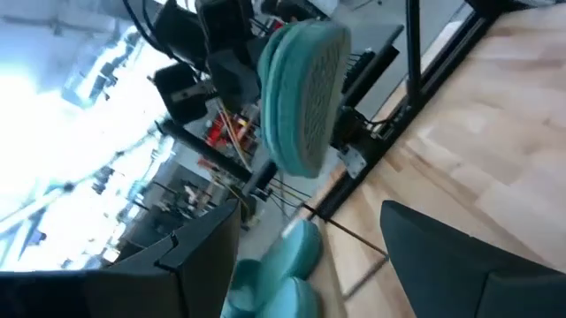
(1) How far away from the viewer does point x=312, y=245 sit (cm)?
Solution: About 37.0 cm from the camera.
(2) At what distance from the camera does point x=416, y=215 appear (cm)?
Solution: 8.9 cm from the camera.
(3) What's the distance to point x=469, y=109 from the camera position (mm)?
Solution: 515 mm from the camera.
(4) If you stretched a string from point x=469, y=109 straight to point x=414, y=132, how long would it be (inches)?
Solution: Estimated: 4.8 in.
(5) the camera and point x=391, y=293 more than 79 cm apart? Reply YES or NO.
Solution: NO
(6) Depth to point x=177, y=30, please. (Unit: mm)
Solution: 351 mm from the camera.
